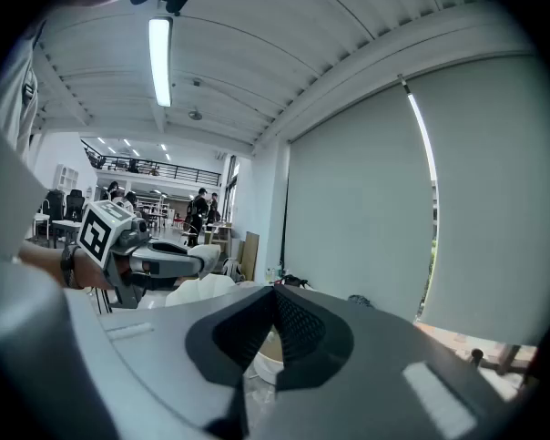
Taking depth into account, what's the distance between point (331, 122) and point (254, 178)? Reply in plain English.
Answer:
That's roughly 1.79 m.
Which object has the greater depth, point (337, 176) or point (254, 178)? Reply in plain English.
Answer:
Looks like point (254, 178).
Calculate the distance from point (248, 254) to point (337, 176). Reply in plain English.
Answer:
About 2.05 m.
